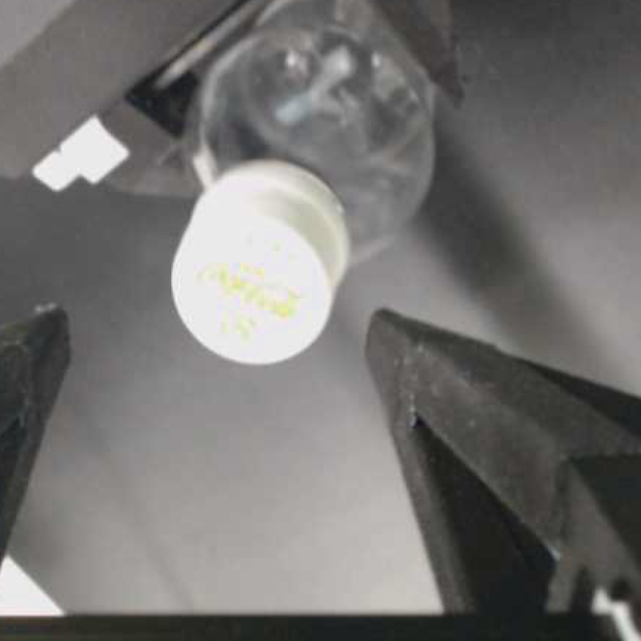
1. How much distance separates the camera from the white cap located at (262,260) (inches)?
~7.1 inches
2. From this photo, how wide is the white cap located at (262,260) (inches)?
~1.3 inches
